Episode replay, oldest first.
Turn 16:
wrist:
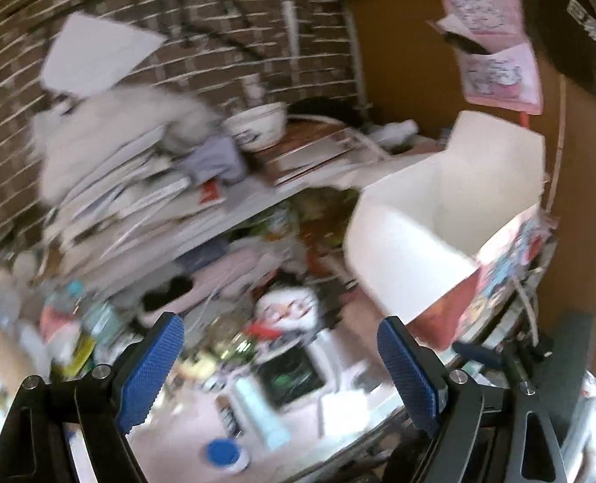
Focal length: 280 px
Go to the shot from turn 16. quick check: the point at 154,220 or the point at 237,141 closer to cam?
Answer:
The point at 154,220 is closer.
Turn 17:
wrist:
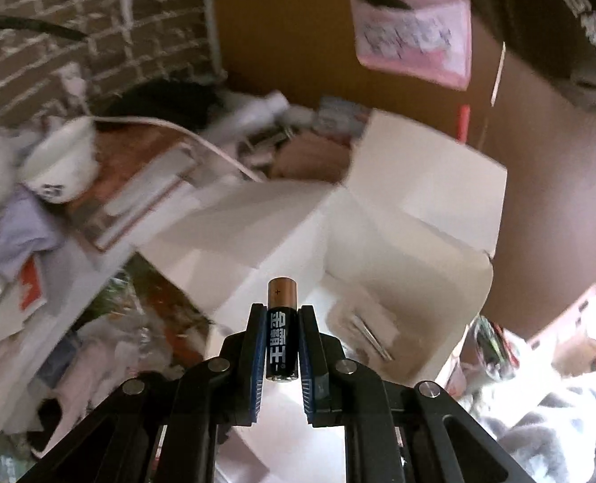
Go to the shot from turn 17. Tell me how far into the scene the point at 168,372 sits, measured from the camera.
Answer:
It's roughly 25.2cm from the lens.
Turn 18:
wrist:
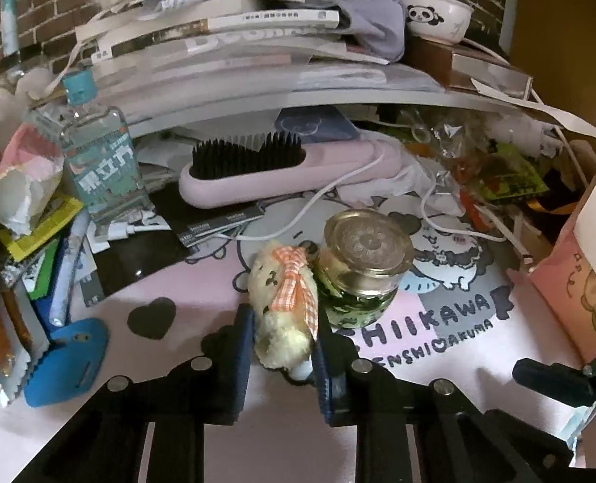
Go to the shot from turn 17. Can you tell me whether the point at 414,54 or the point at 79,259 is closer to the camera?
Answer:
The point at 79,259 is nearer.
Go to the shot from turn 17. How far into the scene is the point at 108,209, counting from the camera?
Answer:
23.0cm from the camera.
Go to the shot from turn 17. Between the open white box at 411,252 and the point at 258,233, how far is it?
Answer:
Roughly 13.3cm.
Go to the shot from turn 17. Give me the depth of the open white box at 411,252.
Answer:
The camera is 22.7cm from the open white box at 411,252.
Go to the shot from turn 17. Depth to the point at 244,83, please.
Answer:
55.6cm.
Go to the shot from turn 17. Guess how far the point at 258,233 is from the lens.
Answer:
It's 19.4cm away.
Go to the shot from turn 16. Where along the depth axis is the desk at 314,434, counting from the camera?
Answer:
It's about 20.3cm away.
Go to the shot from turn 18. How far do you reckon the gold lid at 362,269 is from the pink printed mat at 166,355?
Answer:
10.3cm
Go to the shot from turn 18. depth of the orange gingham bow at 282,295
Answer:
Depth: 10.9cm.
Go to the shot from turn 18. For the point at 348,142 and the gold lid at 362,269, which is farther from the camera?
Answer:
I think the point at 348,142.
